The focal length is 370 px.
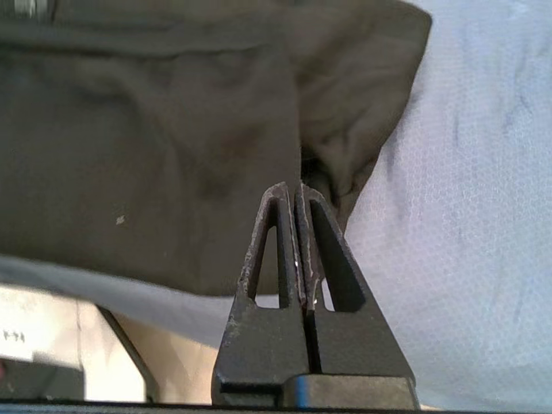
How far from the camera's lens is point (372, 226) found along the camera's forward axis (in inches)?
10.71

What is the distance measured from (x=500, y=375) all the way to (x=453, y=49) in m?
0.27

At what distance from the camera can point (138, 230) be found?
24.5 centimetres

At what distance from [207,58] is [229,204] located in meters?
0.11

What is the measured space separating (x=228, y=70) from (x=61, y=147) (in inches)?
5.43

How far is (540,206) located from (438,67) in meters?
0.14

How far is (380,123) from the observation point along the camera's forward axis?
11.27 inches

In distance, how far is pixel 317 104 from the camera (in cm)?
29.7

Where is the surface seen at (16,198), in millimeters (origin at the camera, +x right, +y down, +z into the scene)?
(-192, -6, 264)

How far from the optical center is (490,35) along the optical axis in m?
0.35

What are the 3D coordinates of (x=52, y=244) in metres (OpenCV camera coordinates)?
(-0.161, 0.027, 0.258)

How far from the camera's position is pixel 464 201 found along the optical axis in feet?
0.92

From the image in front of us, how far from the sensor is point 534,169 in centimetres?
29.3

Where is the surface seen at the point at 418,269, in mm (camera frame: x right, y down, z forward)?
(101, 44, 268)

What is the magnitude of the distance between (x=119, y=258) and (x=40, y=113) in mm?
140

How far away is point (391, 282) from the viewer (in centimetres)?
26.5

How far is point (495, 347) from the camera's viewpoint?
0.27 m

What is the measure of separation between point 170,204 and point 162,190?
1.1 centimetres
